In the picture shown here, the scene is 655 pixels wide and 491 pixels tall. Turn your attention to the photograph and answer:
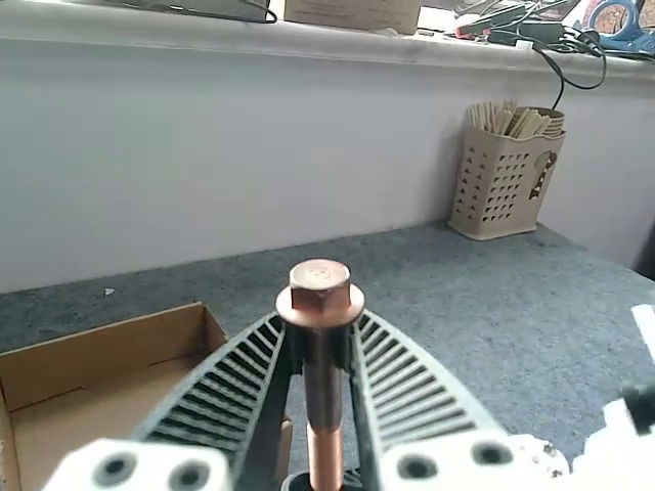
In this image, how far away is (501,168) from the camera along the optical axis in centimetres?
62.2

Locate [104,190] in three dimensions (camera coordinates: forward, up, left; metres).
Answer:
(0.463, 0.054, 0.222)

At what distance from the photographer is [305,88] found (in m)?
0.51

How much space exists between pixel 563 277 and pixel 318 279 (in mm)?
595

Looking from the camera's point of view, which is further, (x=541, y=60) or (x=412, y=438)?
(x=541, y=60)

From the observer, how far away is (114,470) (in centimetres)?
7.3

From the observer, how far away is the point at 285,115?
517mm

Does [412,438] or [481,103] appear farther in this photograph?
[481,103]

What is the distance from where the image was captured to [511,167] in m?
0.63

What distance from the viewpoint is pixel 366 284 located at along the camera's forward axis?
1.788ft

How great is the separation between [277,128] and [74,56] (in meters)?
0.20

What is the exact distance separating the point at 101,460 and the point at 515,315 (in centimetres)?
51.4

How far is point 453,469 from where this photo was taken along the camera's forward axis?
7.2 centimetres

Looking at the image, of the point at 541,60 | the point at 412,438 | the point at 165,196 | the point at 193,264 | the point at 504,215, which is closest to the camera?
the point at 412,438

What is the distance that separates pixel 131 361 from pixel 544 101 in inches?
26.73

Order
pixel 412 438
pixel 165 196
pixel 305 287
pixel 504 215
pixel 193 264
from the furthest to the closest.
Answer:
pixel 504 215 > pixel 193 264 > pixel 165 196 > pixel 305 287 > pixel 412 438

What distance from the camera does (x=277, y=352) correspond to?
4.34 inches

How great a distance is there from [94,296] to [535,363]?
443mm

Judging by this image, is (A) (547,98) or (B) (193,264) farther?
(A) (547,98)

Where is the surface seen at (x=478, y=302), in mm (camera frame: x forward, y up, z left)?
(540, -67, -176)

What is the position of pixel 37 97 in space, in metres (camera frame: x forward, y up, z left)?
(0.399, 0.127, 0.250)

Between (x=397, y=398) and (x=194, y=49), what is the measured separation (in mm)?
433

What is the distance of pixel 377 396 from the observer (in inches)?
3.65
